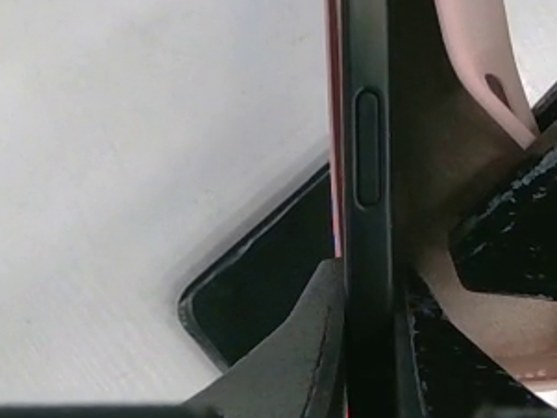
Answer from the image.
How far away from the viewer does pixel column 110, row 13 sit?
[A] 0.324 m
[B] 0.158 m
[A]

nearer the camera? pixel column 191, row 304 or pixel column 519, row 311
[A] pixel column 519, row 311
[B] pixel column 191, row 304
[A]

Depth estimate for pixel column 219, row 204, please.
[A] 1.092 m
[B] 0.727 m
[C] 0.484 m
[D] 0.322 m
[D]

Depth of pixel column 67, row 417 from the viewer?
[A] 0.117 m
[B] 0.211 m
[C] 0.065 m
[D] 0.036 m
[D]

